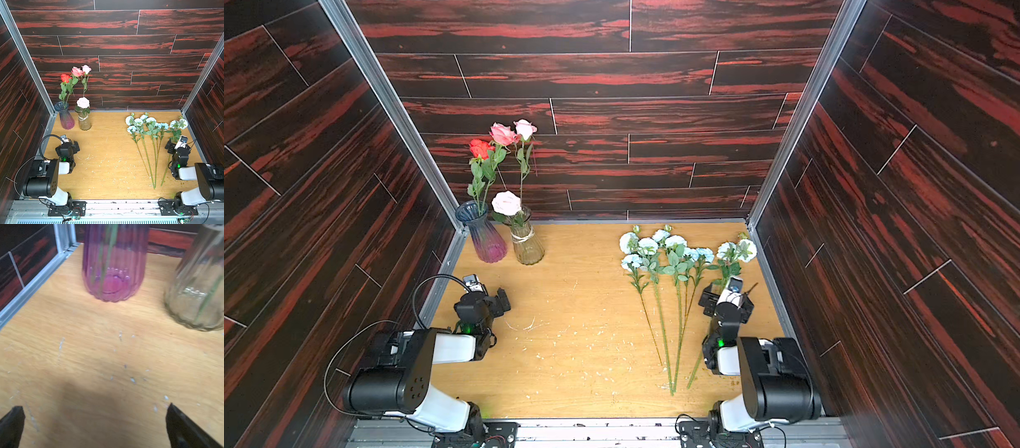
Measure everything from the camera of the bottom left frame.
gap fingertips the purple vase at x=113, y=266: 7.2 in
